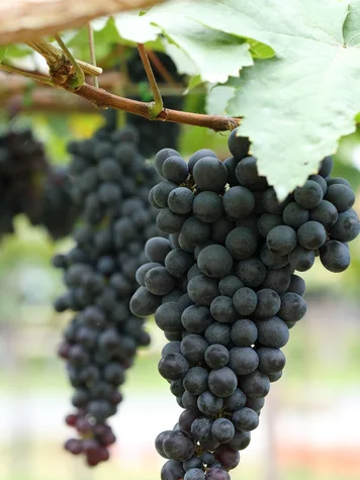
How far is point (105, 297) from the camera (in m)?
1.109
